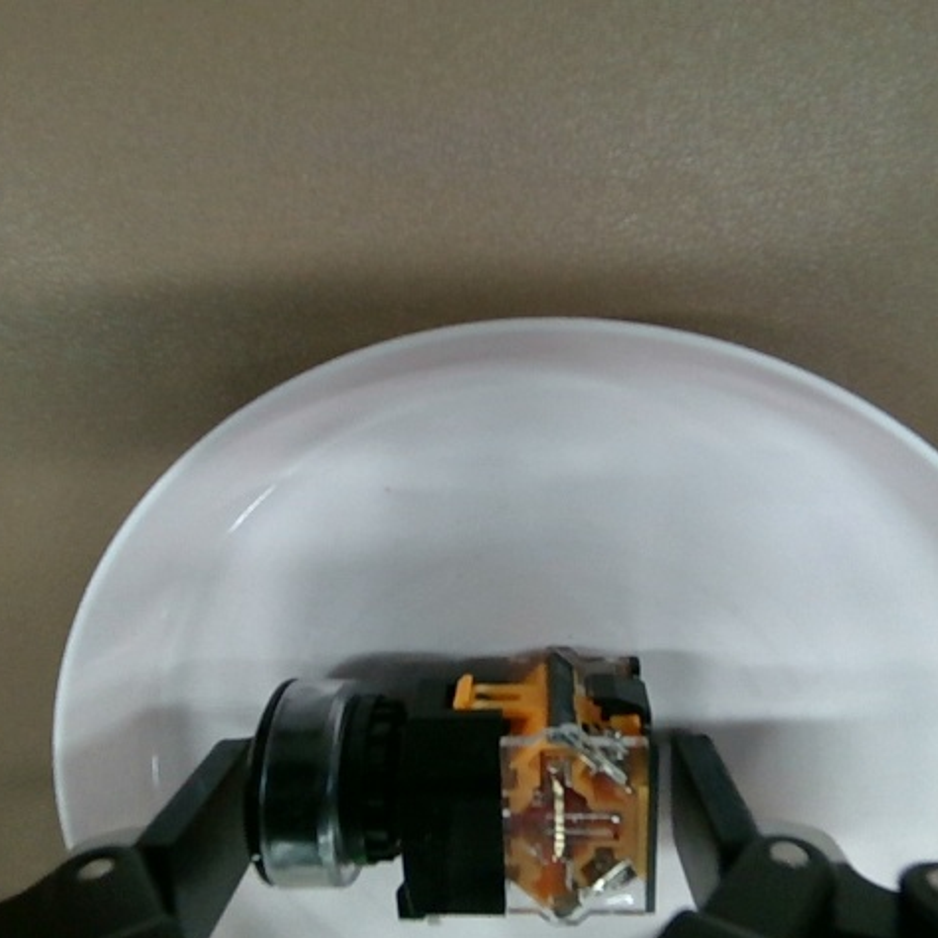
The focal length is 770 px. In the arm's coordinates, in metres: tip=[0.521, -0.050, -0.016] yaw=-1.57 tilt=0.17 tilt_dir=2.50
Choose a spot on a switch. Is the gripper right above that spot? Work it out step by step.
Switch: pixel (471, 790)
Going straight down, the gripper lands at: (464, 756)
Error right in the image ≈ 0.007 m
Error up in the image ≈ 0.015 m (as if seen from straight overhead; perspective puts the point's pixel below the landing spot)
Image right, in the arm's axes = (cos(yaw), sin(yaw)) = (cos(-1.57), sin(-1.57)) = (0.001, -1.000)
Image up, in the arm's axes = (-sin(yaw), cos(yaw)) = (1.000, 0.001)
Move = error right × image right + error up × image up = 0.007 × (0.001, -1.000) + 0.015 × (1.000, 0.001) = (0.015, -0.007) m
New position = tip + move = (0.521, -0.050) + (0.015, -0.007) = (0.536, -0.057) m
Length of the move = √(0.015² + (-0.007)²) = 0.017 m
Lined up (within 0.02 m)? 0.017 < 0.02, so yes
